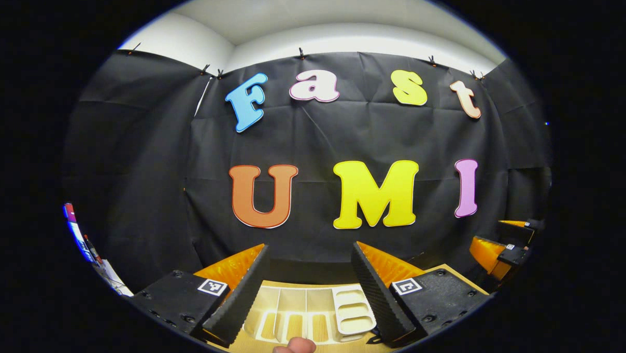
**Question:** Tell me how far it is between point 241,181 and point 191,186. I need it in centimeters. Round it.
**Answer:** I'd say 28 centimeters.

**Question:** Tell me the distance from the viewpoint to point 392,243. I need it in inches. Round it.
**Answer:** Its depth is about 22 inches.

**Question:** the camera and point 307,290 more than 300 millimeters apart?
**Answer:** yep

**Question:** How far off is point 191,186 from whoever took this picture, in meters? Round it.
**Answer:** About 0.61 meters.

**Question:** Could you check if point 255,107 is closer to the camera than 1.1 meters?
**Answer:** yep

